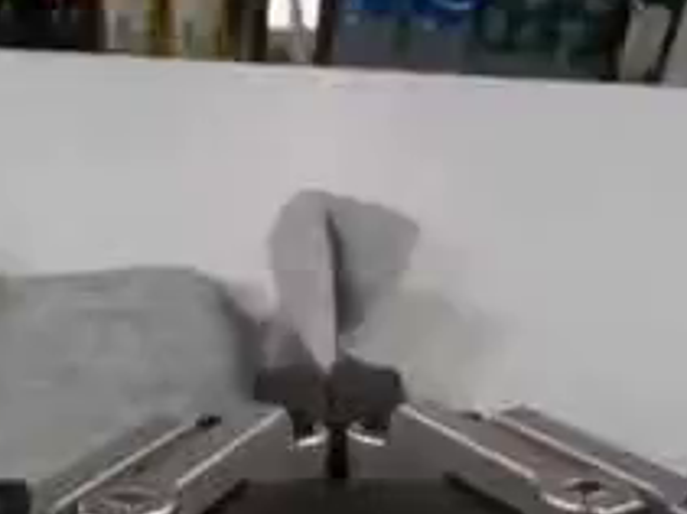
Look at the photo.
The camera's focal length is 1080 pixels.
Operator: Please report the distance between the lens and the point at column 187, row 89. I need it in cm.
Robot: 31.3cm
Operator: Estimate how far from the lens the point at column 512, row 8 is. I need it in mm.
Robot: 1125mm
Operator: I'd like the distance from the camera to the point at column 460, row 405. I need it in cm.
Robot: 22.7cm
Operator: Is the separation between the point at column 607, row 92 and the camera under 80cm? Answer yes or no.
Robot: yes
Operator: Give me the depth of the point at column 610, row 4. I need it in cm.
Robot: 114.0cm
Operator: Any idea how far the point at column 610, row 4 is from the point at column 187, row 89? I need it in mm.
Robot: 918mm
